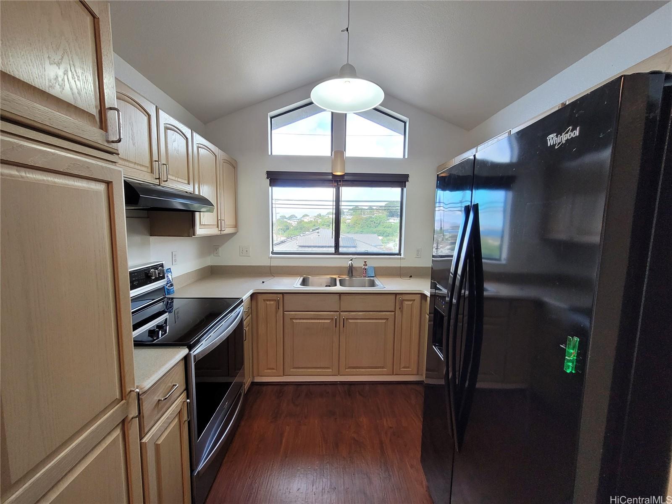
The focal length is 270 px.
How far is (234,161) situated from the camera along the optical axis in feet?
9.07

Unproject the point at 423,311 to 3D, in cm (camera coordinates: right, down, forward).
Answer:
(79, 54, 242)

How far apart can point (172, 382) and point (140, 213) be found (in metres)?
1.25

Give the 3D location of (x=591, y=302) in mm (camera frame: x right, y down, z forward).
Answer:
(507, 100, 538)

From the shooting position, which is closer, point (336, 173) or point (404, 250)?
point (336, 173)

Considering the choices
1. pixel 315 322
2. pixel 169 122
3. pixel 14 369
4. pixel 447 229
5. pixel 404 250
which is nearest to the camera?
pixel 14 369

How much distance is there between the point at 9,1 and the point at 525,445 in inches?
60.2

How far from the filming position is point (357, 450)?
178 cm

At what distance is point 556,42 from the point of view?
5.13 ft

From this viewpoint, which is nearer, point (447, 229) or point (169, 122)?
point (447, 229)

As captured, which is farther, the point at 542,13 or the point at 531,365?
the point at 542,13

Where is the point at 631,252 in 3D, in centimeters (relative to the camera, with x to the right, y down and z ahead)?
(57, 0, 52)

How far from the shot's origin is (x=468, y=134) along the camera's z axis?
2.91m

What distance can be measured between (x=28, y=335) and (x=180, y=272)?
1.98 m

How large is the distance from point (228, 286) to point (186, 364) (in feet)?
3.91

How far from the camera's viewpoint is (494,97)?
7.27 ft

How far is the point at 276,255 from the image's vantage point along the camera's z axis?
9.85 ft

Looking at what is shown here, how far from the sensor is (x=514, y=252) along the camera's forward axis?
767 mm

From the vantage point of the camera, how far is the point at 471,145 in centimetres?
287

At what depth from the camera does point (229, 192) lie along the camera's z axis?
2.66 metres

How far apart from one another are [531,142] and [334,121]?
97.9 inches

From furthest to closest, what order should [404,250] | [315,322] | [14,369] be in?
[404,250], [315,322], [14,369]

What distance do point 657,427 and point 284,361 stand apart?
229 cm
